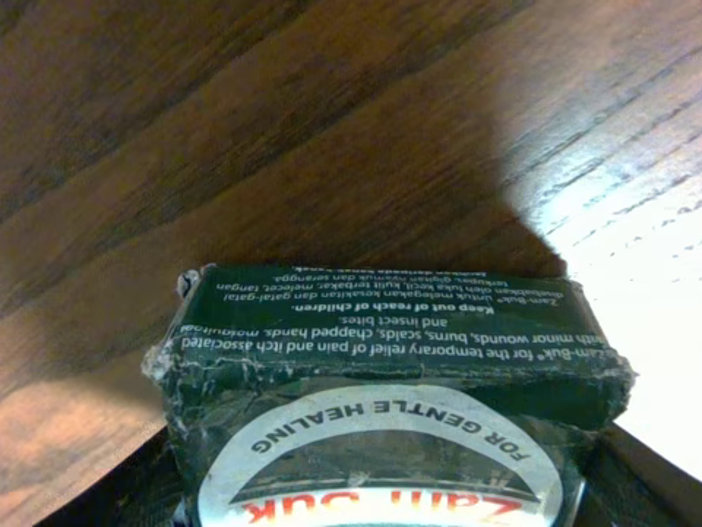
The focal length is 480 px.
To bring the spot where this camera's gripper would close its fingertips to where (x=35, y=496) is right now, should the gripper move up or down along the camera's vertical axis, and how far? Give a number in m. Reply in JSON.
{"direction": "down", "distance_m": 0.021}

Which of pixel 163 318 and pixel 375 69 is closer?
pixel 375 69

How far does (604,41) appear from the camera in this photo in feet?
0.20

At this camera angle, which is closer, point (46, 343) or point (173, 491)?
point (173, 491)

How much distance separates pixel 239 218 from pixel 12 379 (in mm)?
60

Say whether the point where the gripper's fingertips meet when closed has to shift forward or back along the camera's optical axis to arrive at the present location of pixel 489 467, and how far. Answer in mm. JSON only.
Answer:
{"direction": "back", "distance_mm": 29}

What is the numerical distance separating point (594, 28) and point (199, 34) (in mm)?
52

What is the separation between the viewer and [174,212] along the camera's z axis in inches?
2.98

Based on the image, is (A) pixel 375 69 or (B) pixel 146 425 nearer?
(A) pixel 375 69

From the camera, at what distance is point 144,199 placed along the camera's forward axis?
75 mm

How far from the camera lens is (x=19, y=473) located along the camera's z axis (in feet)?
0.36

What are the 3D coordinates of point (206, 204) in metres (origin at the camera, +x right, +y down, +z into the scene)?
(-0.022, -0.009, 0.075)

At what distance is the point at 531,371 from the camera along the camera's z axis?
0.201ft

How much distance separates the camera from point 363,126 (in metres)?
0.07

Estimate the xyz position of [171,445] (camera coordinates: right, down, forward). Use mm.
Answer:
(-25, 25, 66)

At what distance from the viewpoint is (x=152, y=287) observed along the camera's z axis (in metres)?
0.08

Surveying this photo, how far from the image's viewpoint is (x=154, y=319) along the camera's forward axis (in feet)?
0.28

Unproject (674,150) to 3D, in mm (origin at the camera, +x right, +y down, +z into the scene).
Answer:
(49, -17, 70)

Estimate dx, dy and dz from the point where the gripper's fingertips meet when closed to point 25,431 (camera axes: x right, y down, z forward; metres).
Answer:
(-0.072, 0.001, 0.007)

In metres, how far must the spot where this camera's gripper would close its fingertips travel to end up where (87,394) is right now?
0.06

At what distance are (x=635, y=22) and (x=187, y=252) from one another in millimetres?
74

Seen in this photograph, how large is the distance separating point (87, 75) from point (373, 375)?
0.06 metres

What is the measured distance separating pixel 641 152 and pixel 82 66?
0.08 meters

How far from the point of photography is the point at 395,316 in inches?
2.70
